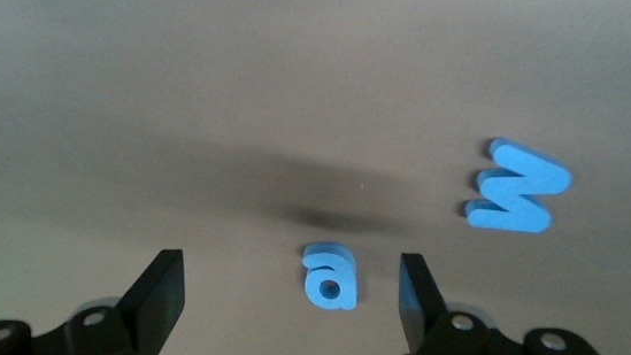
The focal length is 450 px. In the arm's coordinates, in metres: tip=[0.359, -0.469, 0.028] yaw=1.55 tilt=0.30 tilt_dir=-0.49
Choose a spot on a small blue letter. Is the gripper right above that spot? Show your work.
Small blue letter: at (330, 262)
Where the gripper would land: (308, 219)
Offset right in the image ≈ 0.010 m
Offset up in the image ≈ -0.017 m
Image right, in the arm's axes = (cos(yaw), sin(yaw)) = (cos(1.55), sin(1.55)) = (0.021, 1.000)
Image up, in the arm's axes = (-sin(yaw), cos(yaw)) = (-1.000, 0.021)
Move = offset right × image right + offset up × image up = 0.010 × (0.021, 1.000) + (-0.017) × (-1.000, 0.021) = (0.017, 0.010) m
Goal = tip + move = (0.359, -0.469) + (0.017, 0.010) = (0.376, -0.459) m
Length of the move = √(0.017² + 0.010²) = 0.01972 m
Lined up (within 0.02 m)? 0.01972 < 0.02, so yes
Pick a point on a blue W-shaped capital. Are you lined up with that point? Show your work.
Blue W-shaped capital: at (529, 174)
Where the gripper would land: (308, 219)
Offset right in the image ≈ 0.089 m
Offset up in the image ≈ 0.032 m
Image right, in the arm's axes = (cos(yaw), sin(yaw)) = (cos(1.55), sin(1.55)) = (0.021, 1.000)
Image up, in the arm's axes = (-sin(yaw), cos(yaw)) = (-1.000, 0.021)
Move = offset right × image right + offset up × image up = 0.089 × (0.021, 1.000) + 0.032 × (-1.000, 0.021) = (-0.030, 0.090) m
Goal = tip + move = (0.359, -0.469) + (-0.030, 0.090) = (0.329, -0.379) m
Length of the move = √((-0.030)² + 0.090²) = 0.095 m
Lined up (within 0.02 m)? 0.095 ≥ 0.02, so no
